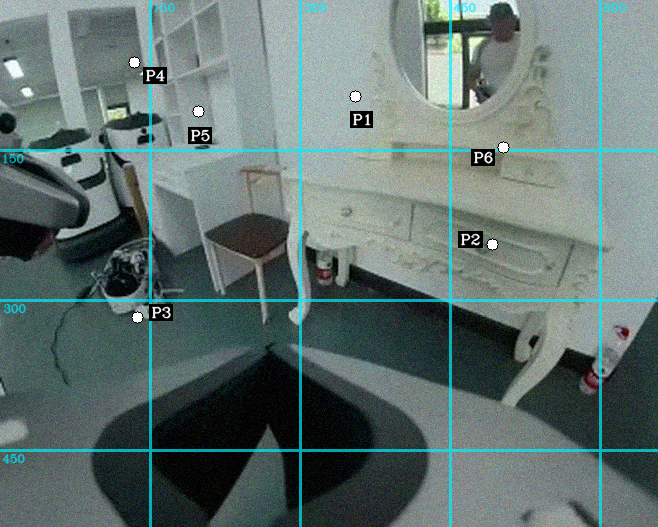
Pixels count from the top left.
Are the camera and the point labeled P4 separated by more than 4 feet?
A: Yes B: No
A
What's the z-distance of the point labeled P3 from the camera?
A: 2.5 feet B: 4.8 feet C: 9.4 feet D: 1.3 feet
B
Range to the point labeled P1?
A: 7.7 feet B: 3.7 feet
B
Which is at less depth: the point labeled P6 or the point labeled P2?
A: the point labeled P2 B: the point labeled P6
A
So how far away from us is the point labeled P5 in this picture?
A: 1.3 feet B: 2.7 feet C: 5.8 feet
C
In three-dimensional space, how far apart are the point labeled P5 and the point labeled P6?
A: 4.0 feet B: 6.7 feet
B
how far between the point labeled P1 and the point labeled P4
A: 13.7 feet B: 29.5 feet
A
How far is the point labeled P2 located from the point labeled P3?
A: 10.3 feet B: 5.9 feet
B
